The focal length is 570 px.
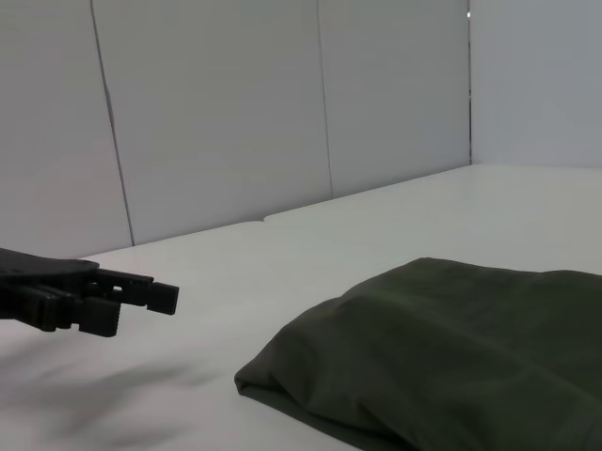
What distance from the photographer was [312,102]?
1.02 metres

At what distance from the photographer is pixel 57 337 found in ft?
1.75

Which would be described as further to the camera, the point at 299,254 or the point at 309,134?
the point at 309,134

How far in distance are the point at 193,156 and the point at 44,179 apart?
0.22 m

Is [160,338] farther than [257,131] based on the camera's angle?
No

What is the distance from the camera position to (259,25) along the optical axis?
0.94m

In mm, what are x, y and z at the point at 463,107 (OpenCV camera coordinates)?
(345, -264, 1260)

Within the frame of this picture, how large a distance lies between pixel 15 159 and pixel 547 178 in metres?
0.87

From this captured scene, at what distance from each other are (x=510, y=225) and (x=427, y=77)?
530 millimetres

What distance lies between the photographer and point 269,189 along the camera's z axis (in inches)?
39.23

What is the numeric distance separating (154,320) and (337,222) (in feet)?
1.32

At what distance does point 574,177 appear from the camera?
1030mm

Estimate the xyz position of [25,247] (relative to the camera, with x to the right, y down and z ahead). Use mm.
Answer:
(-382, 28, 782)

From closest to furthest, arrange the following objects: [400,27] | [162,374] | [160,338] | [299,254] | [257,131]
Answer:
[162,374] → [160,338] → [299,254] → [257,131] → [400,27]

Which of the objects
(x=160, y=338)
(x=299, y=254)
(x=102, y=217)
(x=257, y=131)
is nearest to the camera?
(x=160, y=338)

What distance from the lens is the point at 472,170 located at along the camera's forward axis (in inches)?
48.51

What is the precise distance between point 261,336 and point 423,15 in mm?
893

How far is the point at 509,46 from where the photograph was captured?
116.7 centimetres

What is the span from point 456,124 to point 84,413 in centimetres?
105.6

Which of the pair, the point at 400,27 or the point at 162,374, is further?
the point at 400,27

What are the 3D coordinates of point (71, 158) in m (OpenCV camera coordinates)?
(-0.327, -0.096, 0.796)

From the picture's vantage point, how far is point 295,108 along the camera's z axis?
1004 millimetres

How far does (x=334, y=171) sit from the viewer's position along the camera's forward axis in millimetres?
1079
